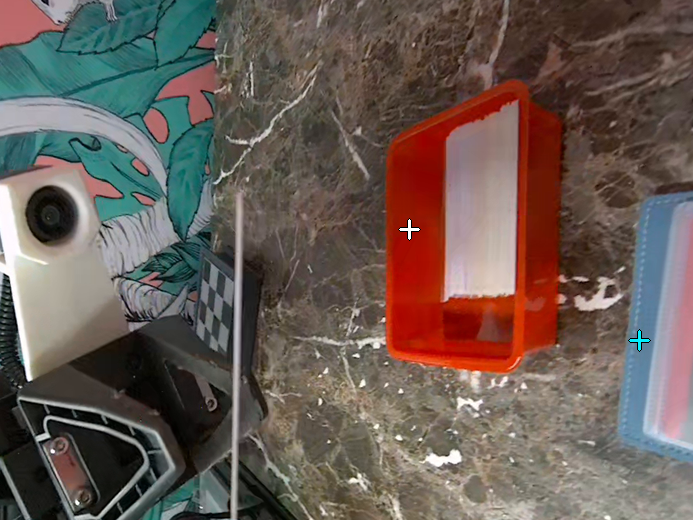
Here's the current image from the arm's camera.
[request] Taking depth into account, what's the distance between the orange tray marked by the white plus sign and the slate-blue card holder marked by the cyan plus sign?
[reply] 13.6 centimeters
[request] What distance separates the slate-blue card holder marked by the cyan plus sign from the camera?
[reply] 25.1 centimeters
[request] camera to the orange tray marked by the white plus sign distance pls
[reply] 33.8 centimeters
